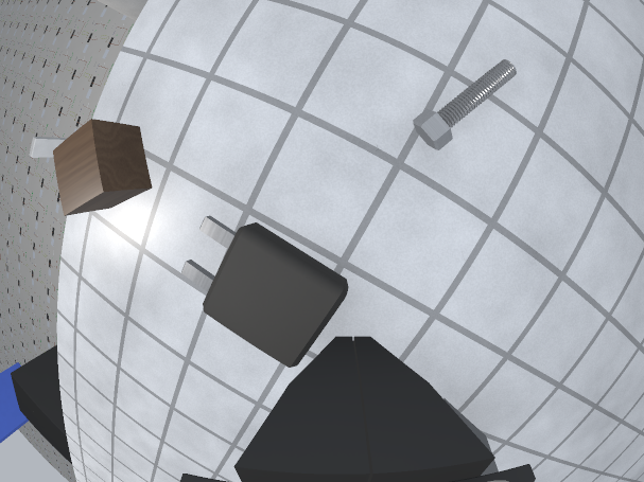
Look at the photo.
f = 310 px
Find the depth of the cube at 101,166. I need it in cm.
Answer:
The camera sees the cube at 101,166 at a depth of 10.0 centimeters.
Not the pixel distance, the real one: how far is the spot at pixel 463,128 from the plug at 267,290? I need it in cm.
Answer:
As the crow flies, the spot at pixel 463,128 to the plug at 267,290 is 9.7 centimeters.
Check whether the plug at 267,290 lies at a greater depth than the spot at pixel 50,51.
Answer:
no
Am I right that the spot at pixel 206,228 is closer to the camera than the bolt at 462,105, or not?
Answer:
no
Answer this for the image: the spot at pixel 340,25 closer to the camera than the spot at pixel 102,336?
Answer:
yes
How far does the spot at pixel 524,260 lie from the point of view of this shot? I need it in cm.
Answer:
Looking through the camera, the spot at pixel 524,260 is about 11.1 centimeters away.
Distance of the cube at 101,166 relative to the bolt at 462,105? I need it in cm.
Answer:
The cube at 101,166 lies at a distance from the bolt at 462,105 of about 13.8 centimeters.
